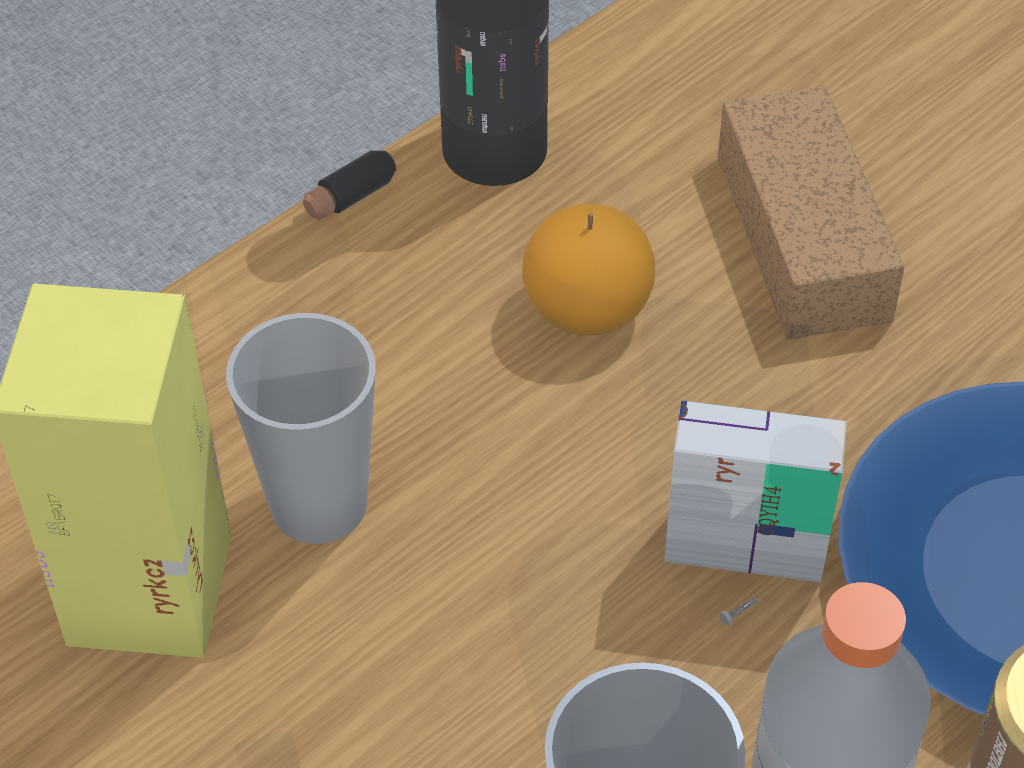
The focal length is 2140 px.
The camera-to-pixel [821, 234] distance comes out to 44.1 inches.
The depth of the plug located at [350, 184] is 46.5 inches.
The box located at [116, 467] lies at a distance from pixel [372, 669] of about 7.1 inches.
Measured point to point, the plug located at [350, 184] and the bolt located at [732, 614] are 13.1 inches apart.
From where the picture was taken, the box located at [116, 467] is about 35.3 inches away.
